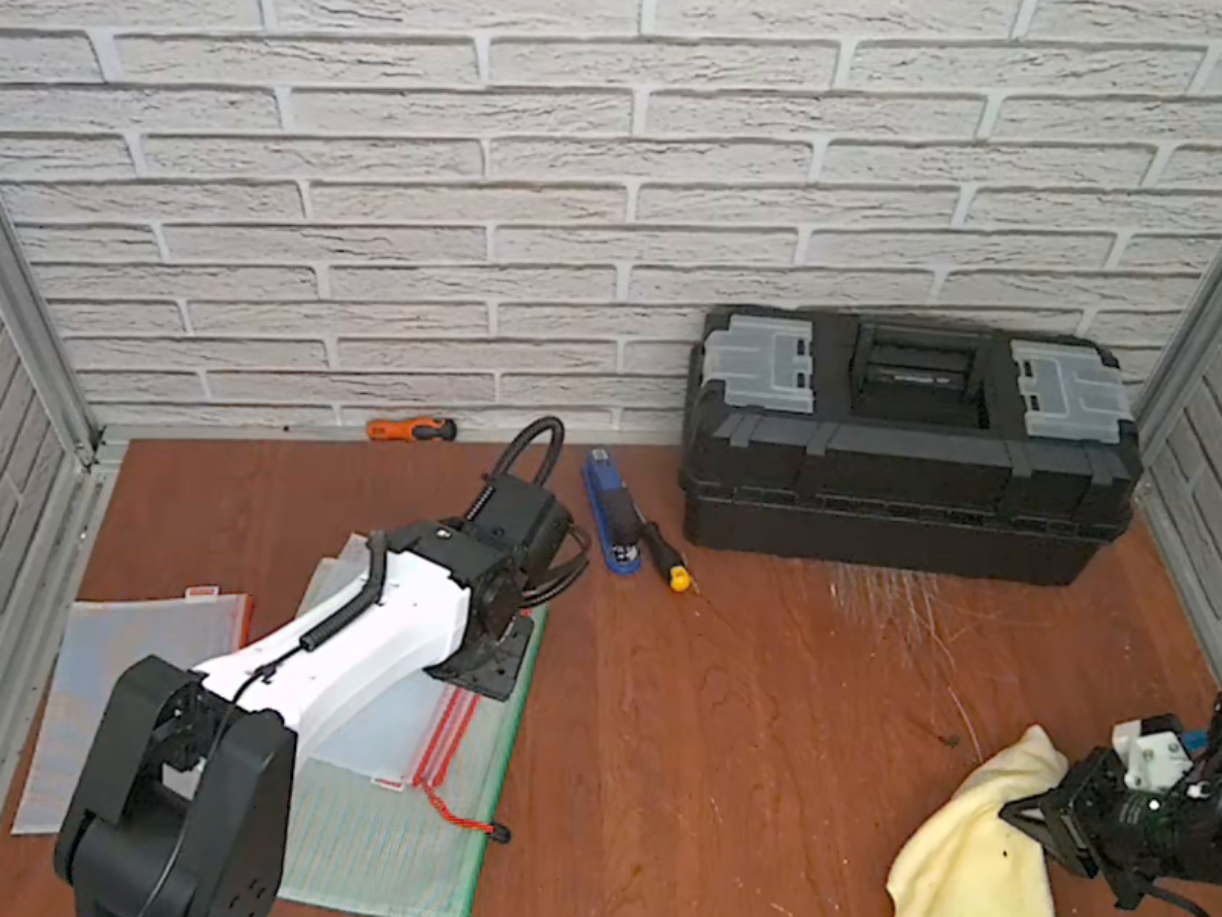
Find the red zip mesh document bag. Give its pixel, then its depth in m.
(98, 633), 1.085 m
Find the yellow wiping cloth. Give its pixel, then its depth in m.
(970, 894), 0.856 m
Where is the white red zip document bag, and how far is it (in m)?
(407, 732), 0.994 m
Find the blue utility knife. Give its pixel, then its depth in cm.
(622, 526), 108.6 cm
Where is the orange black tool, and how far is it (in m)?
(376, 430), 1.250 m
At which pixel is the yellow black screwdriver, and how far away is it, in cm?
(677, 573), 108.5 cm
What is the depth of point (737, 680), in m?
1.037
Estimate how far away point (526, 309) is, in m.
1.144
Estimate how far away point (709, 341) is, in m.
1.083
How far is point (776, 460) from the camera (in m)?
1.014
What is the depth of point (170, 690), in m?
0.519
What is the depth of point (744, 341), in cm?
108.0
